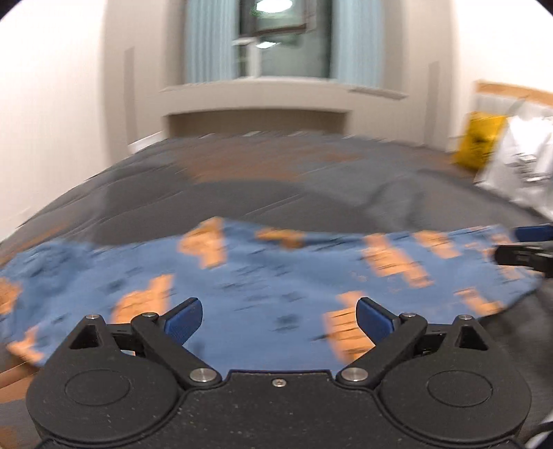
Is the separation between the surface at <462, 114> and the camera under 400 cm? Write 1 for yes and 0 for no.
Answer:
1
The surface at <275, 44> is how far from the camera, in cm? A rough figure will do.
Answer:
Approximately 204 cm
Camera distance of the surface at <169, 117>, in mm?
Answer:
Approximately 1690 mm
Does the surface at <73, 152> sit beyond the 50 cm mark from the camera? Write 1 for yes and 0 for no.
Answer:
1
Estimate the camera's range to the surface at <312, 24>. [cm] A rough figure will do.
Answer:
Approximately 159 cm
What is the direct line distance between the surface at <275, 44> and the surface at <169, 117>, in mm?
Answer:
Approximately 1329 mm
